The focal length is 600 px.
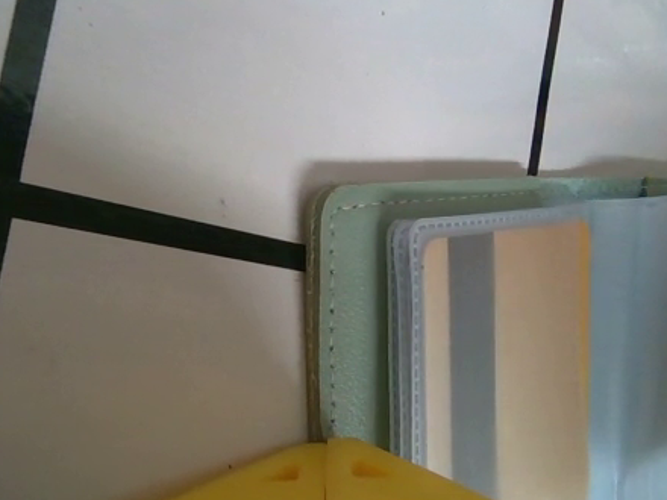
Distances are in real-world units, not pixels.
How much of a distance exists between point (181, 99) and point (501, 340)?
67 mm

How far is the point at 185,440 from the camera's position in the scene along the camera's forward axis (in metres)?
0.079

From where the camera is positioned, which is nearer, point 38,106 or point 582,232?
point 38,106

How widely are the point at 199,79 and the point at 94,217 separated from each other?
2.2 cm

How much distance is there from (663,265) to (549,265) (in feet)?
0.179

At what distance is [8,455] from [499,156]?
9.7cm

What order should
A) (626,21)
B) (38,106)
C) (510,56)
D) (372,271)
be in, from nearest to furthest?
(38,106)
(372,271)
(510,56)
(626,21)

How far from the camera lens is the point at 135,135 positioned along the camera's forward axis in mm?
72

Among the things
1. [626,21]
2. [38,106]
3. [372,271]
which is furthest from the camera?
[626,21]

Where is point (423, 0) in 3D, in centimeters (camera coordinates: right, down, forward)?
(1.5, -4.3, 10.3)

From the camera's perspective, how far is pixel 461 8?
0.359 feet

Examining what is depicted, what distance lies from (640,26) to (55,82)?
0.486 ft

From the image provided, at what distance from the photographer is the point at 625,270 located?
0.138 m

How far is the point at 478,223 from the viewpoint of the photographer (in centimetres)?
10.0

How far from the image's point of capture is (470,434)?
0.334 feet

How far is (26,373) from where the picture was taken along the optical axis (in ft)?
0.214

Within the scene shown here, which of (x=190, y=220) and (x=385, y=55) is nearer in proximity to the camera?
(x=190, y=220)

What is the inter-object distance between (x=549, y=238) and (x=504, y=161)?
0.018 meters

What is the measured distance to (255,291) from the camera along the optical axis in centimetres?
8.4

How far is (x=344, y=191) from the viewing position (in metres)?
0.091

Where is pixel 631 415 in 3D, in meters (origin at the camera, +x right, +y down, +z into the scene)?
(0.071, 0.040, 0.144)

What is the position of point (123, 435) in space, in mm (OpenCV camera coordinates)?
(-26, 23, 73)
